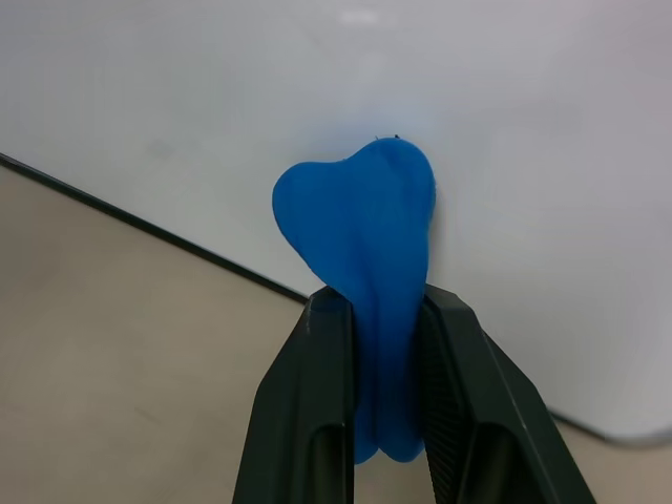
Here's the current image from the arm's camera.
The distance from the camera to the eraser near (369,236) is 8.3 cm.
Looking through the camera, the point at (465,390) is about 6.1 cm away.
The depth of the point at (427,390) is 7.5 cm.
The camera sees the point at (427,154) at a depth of 9.6 cm.
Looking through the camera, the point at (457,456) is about 6.3 cm away.
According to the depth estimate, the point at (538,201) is 9.8 cm from the camera.
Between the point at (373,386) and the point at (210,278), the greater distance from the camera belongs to the point at (210,278).
